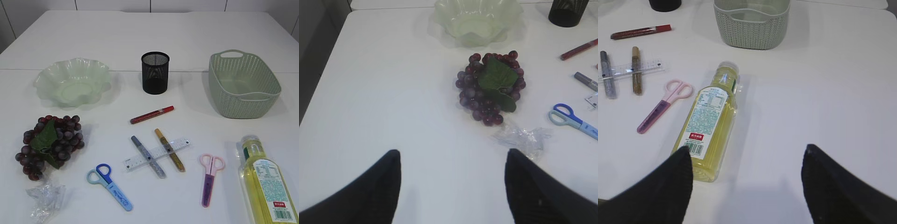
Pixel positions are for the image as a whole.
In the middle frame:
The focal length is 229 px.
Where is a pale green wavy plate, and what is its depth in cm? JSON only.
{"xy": [476, 21], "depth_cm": 61.0}
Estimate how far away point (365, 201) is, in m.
0.075
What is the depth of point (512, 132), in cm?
40.7
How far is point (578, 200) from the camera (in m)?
0.074
